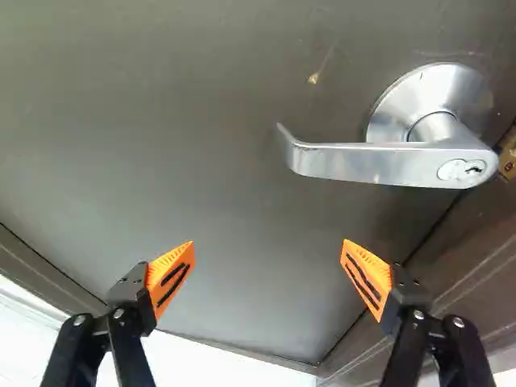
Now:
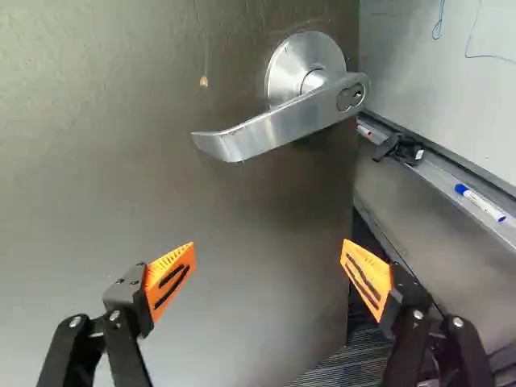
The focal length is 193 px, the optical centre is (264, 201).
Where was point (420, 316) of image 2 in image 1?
on the gripper
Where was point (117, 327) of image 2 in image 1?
on the gripper
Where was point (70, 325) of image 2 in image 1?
on the gripper
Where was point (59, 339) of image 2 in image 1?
on the gripper
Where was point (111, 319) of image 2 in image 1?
on the gripper
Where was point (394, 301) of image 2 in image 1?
on the gripper
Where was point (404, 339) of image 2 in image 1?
on the gripper
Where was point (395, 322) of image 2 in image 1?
on the gripper
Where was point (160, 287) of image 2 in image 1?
on the gripper
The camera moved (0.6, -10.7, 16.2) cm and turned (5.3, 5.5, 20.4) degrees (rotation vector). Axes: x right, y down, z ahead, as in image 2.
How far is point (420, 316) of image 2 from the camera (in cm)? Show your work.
Same point in image 1: it moves with the camera, so can't triangulate
Estimated depth ≈ 10.0 cm
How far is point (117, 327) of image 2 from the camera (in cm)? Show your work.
Same point in image 1: it moves with the camera, so can't triangulate
Estimated depth ≈ 9.8 cm
